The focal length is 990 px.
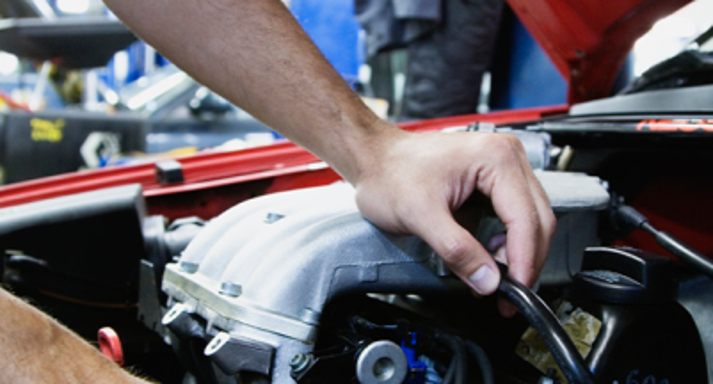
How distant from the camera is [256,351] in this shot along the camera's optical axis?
852 mm

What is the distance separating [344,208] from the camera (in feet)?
3.26

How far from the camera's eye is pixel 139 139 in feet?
10.8

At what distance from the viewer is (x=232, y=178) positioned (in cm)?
159

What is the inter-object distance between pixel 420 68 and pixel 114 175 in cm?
183

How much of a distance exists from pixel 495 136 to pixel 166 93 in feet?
11.7

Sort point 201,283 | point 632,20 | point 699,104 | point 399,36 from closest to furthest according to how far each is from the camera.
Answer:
point 201,283, point 699,104, point 632,20, point 399,36

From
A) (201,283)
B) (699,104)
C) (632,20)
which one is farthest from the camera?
(632,20)

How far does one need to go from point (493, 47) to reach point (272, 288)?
2685 millimetres

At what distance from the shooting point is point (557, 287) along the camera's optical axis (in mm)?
1058

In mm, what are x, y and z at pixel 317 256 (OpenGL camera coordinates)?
(-35, -59, -897)

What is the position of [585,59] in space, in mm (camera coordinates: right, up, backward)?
(390, 224, -1692)

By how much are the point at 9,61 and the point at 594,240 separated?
8.44 meters

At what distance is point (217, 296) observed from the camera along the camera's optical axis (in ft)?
3.04

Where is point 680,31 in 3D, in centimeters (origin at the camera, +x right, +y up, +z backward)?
(66, 33, -202)

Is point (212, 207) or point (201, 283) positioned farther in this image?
point (212, 207)

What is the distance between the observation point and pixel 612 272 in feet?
3.07

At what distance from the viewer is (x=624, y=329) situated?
0.89m

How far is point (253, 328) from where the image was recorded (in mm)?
870

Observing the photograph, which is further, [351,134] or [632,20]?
[632,20]

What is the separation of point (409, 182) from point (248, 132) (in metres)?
3.86

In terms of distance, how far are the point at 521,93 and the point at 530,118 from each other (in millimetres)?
1977
